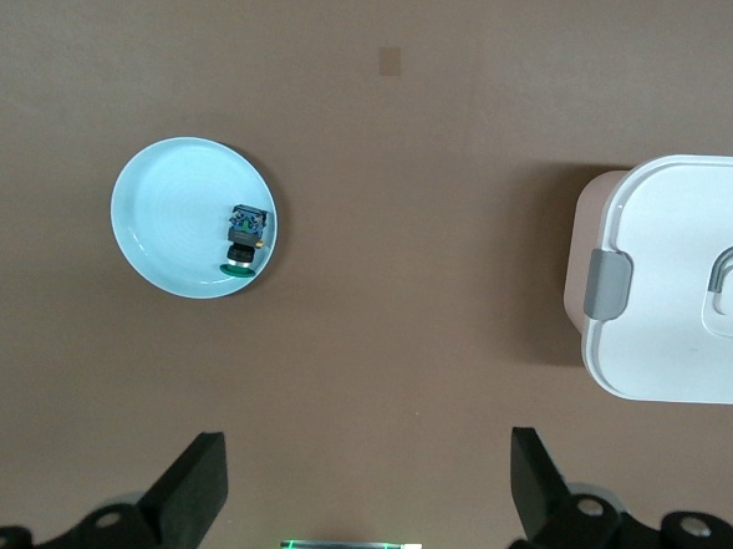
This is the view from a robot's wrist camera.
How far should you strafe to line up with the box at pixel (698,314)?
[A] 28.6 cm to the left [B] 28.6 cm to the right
[B] 28.6 cm to the right
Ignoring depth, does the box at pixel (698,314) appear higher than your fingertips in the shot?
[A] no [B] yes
[B] yes
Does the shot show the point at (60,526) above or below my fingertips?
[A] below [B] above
[A] below
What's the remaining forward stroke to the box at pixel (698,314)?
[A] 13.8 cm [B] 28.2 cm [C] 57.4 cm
[B] 28.2 cm
